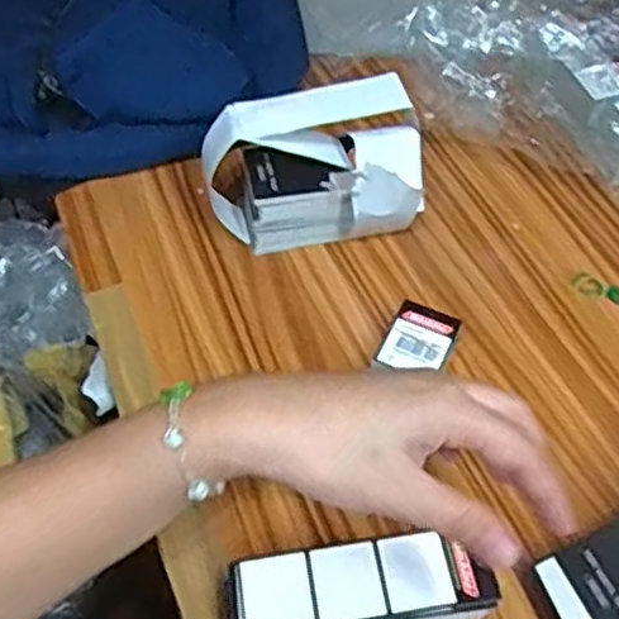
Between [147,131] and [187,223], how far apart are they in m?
0.073

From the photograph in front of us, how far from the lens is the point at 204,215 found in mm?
573

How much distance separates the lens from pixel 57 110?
56.2 cm

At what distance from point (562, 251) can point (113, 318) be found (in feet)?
1.008

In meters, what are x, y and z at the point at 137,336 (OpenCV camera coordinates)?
(-0.106, 0.016, 0.517)

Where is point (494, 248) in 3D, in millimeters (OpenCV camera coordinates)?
(129, -43, 570)

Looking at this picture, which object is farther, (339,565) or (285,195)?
(285,195)

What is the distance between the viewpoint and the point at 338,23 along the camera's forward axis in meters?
0.663

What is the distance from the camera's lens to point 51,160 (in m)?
0.578

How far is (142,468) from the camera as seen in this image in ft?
1.058

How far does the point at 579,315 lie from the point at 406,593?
23.5 cm

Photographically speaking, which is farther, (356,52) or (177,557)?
(356,52)

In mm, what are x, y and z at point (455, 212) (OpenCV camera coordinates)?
(104, -70, 583)

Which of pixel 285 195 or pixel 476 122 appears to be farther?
pixel 476 122

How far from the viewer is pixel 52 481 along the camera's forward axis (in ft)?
1.074

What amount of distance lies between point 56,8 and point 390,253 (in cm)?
31.9

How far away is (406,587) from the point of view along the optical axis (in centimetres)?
39.6

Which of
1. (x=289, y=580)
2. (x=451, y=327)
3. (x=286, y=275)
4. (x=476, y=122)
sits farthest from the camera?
(x=476, y=122)

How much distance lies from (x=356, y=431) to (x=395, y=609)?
0.389 feet

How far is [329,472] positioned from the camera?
31.8 cm

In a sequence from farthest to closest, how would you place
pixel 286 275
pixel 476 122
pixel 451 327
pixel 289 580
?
pixel 476 122
pixel 286 275
pixel 451 327
pixel 289 580

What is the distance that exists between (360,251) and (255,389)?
0.821 feet

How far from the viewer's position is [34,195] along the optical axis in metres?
0.617
